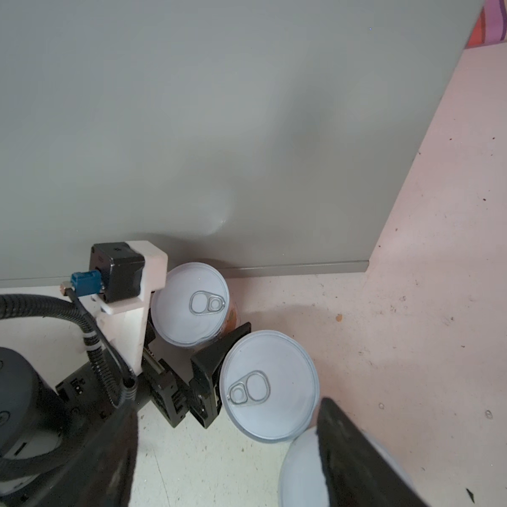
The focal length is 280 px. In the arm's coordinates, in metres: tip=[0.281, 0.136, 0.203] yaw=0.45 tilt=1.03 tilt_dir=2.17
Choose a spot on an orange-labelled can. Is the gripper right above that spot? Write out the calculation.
Orange-labelled can: at (189, 302)
Where the gripper would land: (262, 425)
Gap right in the image ≈ -0.060 m
Gap up in the image ≈ 0.094 m
Image right, in the arm's axes = (cos(yaw), sin(yaw)) = (cos(0.45), sin(0.45)) = (0.900, 0.435)
Image up, in the arm's axes = (-sin(yaw), cos(yaw)) = (-0.435, 0.900)
Move = gap right · image right + gap up · image up = -0.060 · (0.900, 0.435) + 0.094 · (-0.435, 0.900) = (-0.095, 0.059) m
Goal = tip + move = (0.281, 0.136) + (-0.095, 0.059) = (0.186, 0.195) m
Length of the move = √((-0.095)² + 0.059²) = 0.112 m
Lined up (within 0.02 m)? 0.112 ≥ 0.02, so no
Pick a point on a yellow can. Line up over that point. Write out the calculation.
Yellow can: at (267, 385)
Where the gripper would land: (262, 425)
Gap right in the image ≈ 0.006 m
Gap up in the image ≈ 0.025 m
Image right, in the arm's axes = (cos(yaw), sin(yaw)) = (cos(0.45), sin(0.45)) = (0.900, 0.435)
Image up, in the arm's axes = (-sin(yaw), cos(yaw)) = (-0.435, 0.900)
Move = gap right · image right + gap up · image up = 0.006 · (0.900, 0.435) + 0.025 · (-0.435, 0.900) = (-0.005, 0.025) m
Goal = tip + move = (0.281, 0.136) + (-0.005, 0.025) = (0.276, 0.161) m
Length of the move = √((-0.005)² + 0.025²) = 0.025 m
Lined up before the move (within 0.02 m)? 0.025 ≥ 0.02, so no
